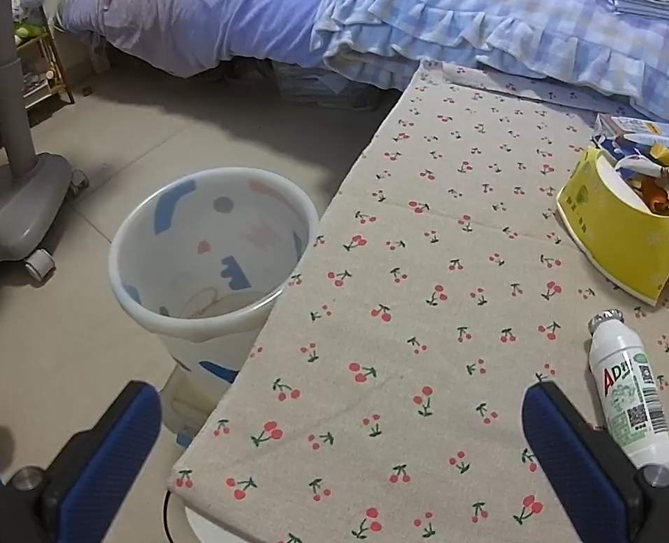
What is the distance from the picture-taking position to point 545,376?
0.239m

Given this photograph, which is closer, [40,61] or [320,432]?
[320,432]

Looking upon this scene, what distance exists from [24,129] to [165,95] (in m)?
0.583

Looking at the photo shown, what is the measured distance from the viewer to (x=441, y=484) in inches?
7.99

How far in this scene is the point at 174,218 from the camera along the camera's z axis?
1.354 feet

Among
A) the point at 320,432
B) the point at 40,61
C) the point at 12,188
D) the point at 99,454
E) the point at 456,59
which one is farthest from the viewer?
the point at 40,61

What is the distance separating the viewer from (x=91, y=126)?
3.906ft

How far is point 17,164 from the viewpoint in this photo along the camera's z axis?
78.0cm

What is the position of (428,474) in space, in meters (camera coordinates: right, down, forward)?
(0.050, 0.109, 0.208)

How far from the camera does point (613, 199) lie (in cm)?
25.1

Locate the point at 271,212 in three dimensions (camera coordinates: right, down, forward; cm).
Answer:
(-6.3, -5.9, 42.3)

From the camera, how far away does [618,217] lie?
0.254 metres

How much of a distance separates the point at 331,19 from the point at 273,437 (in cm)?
61.0

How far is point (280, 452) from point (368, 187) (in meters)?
0.232

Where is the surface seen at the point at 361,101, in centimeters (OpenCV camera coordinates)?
(6.9, -43.8, 104.6)

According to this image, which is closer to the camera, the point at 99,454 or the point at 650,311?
the point at 99,454

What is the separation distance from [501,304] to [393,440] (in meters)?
0.121

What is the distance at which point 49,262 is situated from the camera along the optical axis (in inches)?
29.27

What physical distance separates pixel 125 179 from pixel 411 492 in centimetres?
99.6

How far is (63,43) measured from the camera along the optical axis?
131.2cm

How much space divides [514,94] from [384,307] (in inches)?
14.27

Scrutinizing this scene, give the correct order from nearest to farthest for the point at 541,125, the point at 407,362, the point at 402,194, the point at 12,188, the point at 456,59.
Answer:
the point at 407,362, the point at 402,194, the point at 541,125, the point at 456,59, the point at 12,188

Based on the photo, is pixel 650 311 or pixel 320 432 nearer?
pixel 320 432
